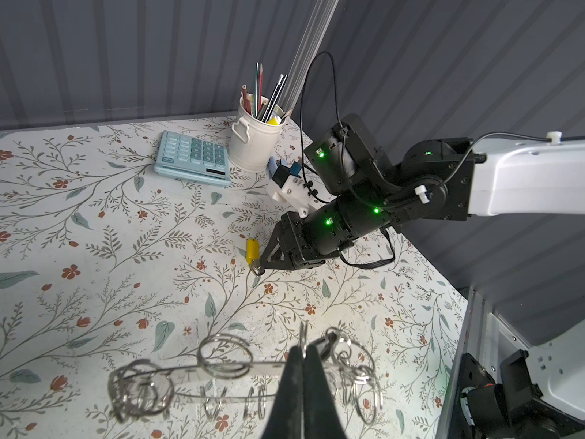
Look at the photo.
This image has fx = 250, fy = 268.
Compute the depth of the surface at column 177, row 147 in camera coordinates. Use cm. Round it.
around 46 cm
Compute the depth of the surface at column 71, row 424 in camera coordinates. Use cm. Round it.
around 23 cm
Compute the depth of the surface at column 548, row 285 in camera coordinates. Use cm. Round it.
around 53 cm
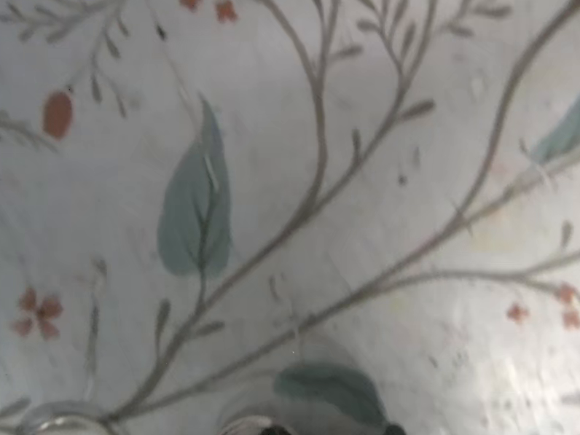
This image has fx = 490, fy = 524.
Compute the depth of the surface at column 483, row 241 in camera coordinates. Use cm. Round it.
around 9 cm
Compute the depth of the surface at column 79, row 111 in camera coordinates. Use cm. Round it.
around 10 cm
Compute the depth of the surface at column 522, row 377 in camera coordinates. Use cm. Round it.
around 10 cm
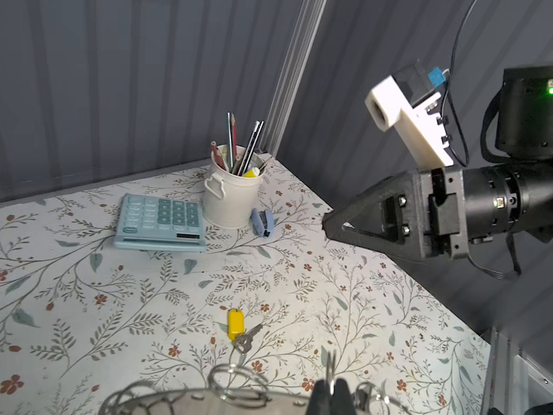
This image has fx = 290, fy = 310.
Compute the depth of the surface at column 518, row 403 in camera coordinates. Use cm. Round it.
around 46 cm
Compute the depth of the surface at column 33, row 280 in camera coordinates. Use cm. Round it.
around 42 cm
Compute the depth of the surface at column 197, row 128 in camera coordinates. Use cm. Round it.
around 68 cm
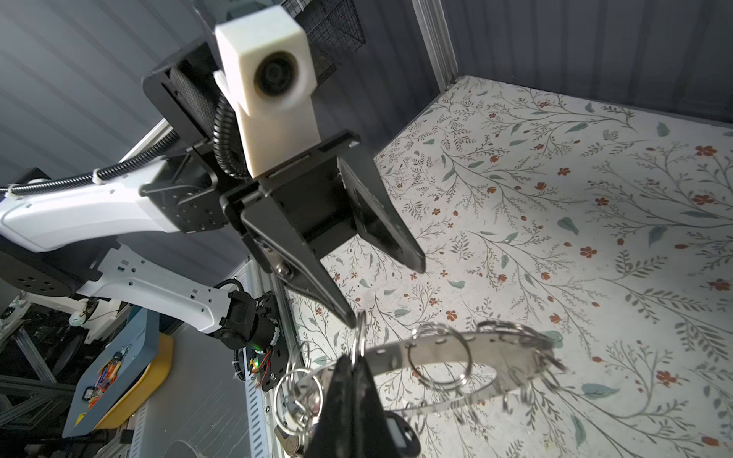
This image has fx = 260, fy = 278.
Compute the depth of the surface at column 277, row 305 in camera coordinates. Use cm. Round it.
around 61 cm
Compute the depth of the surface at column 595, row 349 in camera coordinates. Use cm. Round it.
around 30 cm
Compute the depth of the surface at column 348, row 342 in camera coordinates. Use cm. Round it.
around 47 cm
